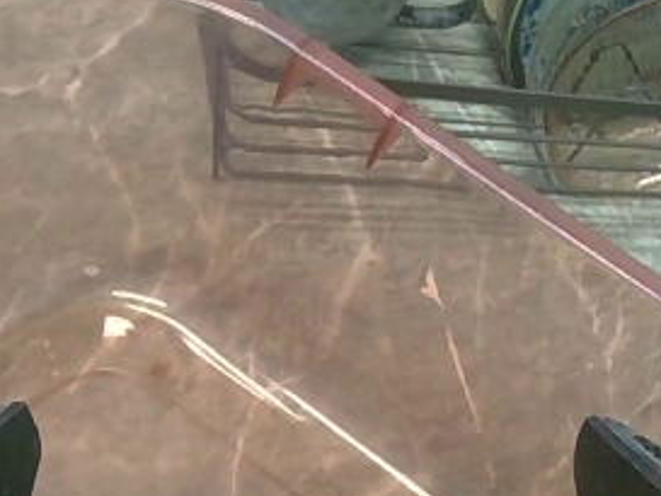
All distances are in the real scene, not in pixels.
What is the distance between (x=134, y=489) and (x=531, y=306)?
0.182m

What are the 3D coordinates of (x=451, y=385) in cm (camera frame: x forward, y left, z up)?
(41.5, -5.3, -6.1)

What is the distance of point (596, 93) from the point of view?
0.555m

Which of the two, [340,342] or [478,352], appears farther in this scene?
[340,342]

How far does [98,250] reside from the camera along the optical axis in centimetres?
44.9

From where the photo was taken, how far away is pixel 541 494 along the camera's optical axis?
440mm

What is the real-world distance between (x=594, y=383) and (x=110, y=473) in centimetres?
20.3

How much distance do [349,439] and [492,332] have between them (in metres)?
0.099

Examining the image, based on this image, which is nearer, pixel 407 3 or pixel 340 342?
pixel 340 342

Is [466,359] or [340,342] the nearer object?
[466,359]

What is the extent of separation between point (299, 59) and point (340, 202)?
2.41 inches

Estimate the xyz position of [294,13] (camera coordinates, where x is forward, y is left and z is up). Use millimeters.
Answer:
(530, 20, 127)

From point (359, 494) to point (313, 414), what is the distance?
44 mm

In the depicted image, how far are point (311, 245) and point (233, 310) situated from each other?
0.236ft

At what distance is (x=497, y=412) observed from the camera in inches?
16.05

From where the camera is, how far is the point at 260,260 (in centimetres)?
42.9

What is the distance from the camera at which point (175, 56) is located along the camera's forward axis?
35.9cm

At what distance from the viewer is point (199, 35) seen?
353mm

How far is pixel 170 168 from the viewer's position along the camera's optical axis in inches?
15.99

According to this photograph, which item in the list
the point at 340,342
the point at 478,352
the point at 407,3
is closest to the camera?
the point at 478,352

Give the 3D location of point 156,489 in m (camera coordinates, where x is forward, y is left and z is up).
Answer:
(0.398, 0.074, -0.103)

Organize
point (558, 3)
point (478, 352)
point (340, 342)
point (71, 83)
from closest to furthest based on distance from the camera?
point (71, 83), point (478, 352), point (340, 342), point (558, 3)

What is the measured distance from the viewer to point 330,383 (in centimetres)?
45.3
